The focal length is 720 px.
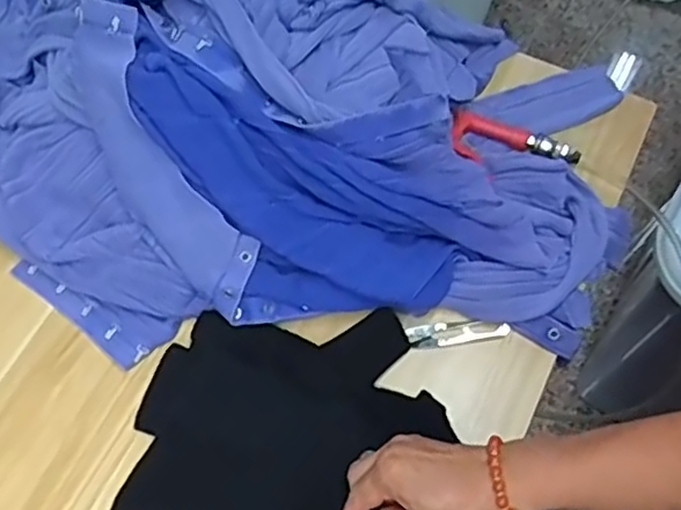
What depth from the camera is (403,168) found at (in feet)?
2.153

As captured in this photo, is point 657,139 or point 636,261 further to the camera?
point 657,139

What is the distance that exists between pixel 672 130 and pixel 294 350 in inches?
52.00

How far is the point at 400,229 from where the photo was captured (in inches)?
26.31

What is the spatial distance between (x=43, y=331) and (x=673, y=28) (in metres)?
1.635

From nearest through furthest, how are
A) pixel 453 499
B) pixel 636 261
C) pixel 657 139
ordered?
1. pixel 453 499
2. pixel 636 261
3. pixel 657 139

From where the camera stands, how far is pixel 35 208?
0.696 metres

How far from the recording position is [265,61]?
63.0cm

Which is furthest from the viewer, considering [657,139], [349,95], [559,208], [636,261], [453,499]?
[657,139]

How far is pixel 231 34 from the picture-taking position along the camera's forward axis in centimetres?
62.7

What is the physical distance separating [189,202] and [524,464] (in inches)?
14.25

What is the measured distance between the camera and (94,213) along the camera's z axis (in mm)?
683

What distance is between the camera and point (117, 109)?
0.642 m

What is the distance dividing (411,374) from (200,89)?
314 millimetres

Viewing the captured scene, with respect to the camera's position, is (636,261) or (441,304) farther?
(636,261)

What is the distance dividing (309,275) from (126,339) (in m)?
0.183

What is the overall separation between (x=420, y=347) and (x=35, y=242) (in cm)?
38.0

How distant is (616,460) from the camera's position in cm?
44.3

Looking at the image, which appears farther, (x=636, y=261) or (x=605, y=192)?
(x=636, y=261)

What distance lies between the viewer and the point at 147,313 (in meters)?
0.683

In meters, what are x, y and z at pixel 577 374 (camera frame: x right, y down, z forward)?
(0.453, 0.228, 1.380)

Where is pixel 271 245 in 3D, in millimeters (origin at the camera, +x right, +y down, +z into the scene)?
(-62, -8, 651)

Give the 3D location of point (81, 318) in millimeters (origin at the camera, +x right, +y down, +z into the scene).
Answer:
(-247, 61, 700)
